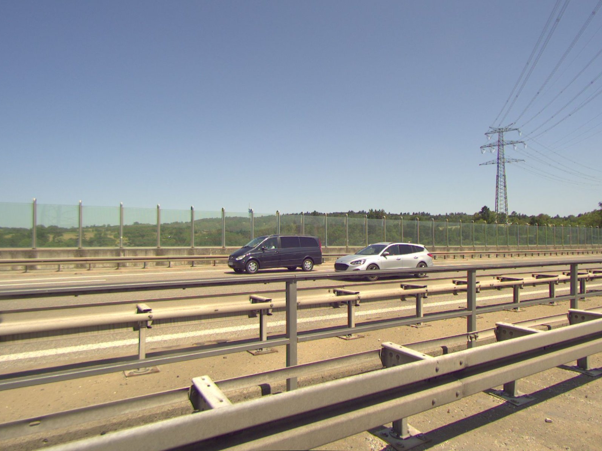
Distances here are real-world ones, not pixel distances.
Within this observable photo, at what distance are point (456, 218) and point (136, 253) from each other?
1158 inches

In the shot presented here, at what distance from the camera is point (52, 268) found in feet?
60.2

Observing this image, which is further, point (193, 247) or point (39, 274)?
point (193, 247)

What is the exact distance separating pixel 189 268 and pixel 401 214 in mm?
19549

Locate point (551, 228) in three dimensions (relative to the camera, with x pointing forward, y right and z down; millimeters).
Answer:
(45528, 31007, 325)

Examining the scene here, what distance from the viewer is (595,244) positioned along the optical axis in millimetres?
48824

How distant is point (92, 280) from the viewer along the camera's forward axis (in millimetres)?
13558

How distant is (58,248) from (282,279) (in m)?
13.3

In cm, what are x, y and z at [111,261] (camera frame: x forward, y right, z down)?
(2072, -1058, 194)

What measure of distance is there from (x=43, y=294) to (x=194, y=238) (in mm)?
13093

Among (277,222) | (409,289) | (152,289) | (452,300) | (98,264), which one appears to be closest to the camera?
(409,289)

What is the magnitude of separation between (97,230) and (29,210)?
319 centimetres

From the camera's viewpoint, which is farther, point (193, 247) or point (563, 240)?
point (563, 240)

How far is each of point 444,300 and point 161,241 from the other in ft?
58.6

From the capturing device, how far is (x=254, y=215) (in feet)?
83.5

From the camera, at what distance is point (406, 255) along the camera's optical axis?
1527 centimetres

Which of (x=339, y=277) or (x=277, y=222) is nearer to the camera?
(x=339, y=277)

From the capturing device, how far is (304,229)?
27159 millimetres

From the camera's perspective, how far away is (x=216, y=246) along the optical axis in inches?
933

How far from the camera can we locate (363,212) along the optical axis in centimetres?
3034

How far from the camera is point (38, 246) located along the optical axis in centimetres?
1906

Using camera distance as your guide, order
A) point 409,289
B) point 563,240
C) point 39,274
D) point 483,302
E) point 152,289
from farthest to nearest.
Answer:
1. point 563,240
2. point 39,274
3. point 152,289
4. point 483,302
5. point 409,289

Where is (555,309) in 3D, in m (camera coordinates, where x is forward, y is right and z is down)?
(6.84, 4.74, 1.50)
